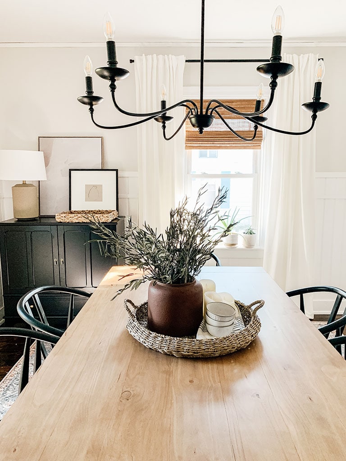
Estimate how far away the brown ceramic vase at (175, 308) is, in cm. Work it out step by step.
Opposite edges: (175, 284), (175, 337)
Physical span ≈ 18.7 cm
Span in pixels = 337 - 284 = 53 px
Focal length ≈ 350 px
Depth = focal length × physical span / span in pixels = 350 × 18.7 / 53 = 123.5 cm
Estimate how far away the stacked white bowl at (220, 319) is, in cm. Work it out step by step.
Opposite edges: (220, 301), (220, 337)
Physical span ≈ 12.6 cm
Span in pixels = 337 - 301 = 36 px
Depth = focal length × physical span / span in pixels = 350 × 12.6 / 36 = 122.5 cm
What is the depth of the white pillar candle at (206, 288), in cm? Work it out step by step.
Opposite edges: (200, 279), (203, 316)
Physical span ≈ 15.9 cm
Span in pixels = √((203 - 200)² + (316 - 279)²) = 37 px
Depth = focal length × physical span / span in pixels = 350 × 15.9 / 37 = 150.4 cm
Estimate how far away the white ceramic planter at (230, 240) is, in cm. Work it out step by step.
Opposite edges: (223, 240), (238, 240)
Physical span ≈ 15.0 cm
Span in pixels = 238 - 223 = 15 px
Depth = focal length × physical span / span in pixels = 350 × 15.0 / 15 = 350.0 cm
